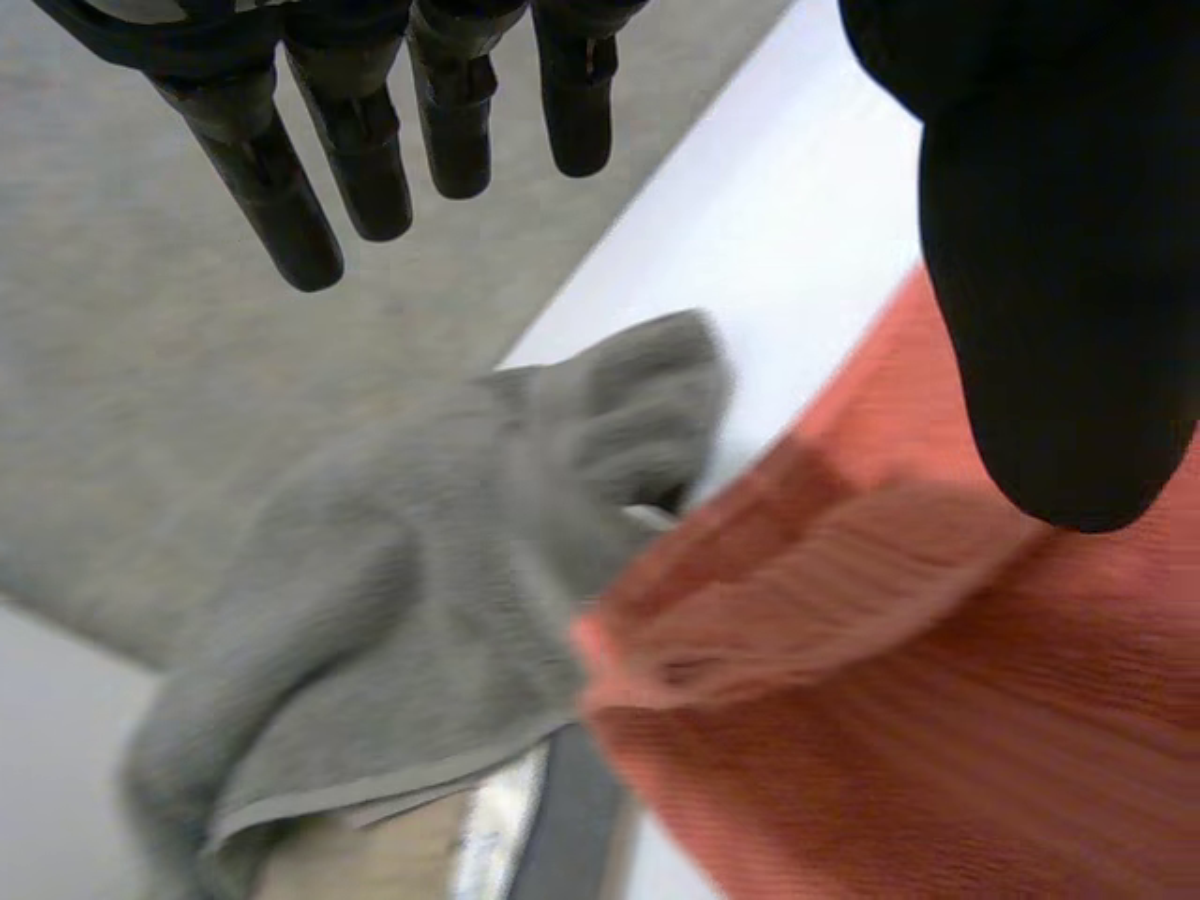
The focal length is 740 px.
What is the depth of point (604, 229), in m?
0.666
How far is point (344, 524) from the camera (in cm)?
30.1
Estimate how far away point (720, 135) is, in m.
0.581
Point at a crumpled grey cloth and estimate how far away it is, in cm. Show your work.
Location: (415, 621)
Edges: (123, 771), (713, 443)
Size in the image = √((713 - 123)² + (771 - 443)²) = 675 px
Actual size ≈ 28.3 cm
Depth = focal length × actual size / size in the image = 740 × 28.3 / 675 = 31.0 cm
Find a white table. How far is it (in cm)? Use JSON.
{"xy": [825, 209], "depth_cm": 36.8}
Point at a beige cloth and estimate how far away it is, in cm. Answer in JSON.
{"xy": [347, 872], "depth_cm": 26.6}
